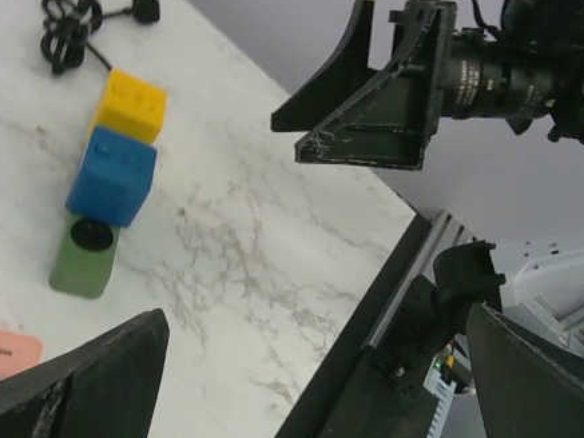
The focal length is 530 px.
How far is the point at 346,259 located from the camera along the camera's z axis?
695mm

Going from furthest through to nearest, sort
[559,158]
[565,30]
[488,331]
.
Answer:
[559,158], [565,30], [488,331]

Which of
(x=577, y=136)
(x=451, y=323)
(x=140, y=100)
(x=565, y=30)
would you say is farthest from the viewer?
(x=451, y=323)

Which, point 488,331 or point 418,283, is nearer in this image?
point 488,331

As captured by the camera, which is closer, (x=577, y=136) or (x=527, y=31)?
(x=527, y=31)

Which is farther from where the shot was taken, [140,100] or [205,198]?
[205,198]

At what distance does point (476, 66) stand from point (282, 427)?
36.2cm

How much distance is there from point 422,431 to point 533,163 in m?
0.474

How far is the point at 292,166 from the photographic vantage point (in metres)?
0.759

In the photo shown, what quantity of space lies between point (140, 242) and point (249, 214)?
0.494 feet

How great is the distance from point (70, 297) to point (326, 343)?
27.4 centimetres

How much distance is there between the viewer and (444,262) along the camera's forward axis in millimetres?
602

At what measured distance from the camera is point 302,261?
25.54 inches

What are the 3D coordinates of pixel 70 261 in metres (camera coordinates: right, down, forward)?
(-0.190, 0.037, 0.457)

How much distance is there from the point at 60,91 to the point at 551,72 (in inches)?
20.07

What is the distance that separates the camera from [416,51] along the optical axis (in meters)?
0.314

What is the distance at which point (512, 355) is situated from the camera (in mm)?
108

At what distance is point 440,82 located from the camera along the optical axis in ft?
1.046

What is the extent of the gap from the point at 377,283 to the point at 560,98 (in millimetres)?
372

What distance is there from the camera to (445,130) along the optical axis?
856mm

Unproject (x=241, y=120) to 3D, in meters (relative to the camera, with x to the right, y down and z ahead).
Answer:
(-0.071, -0.138, 0.759)

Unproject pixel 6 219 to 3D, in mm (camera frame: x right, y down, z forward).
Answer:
(-256, 1, 482)

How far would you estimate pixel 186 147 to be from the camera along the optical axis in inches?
26.17
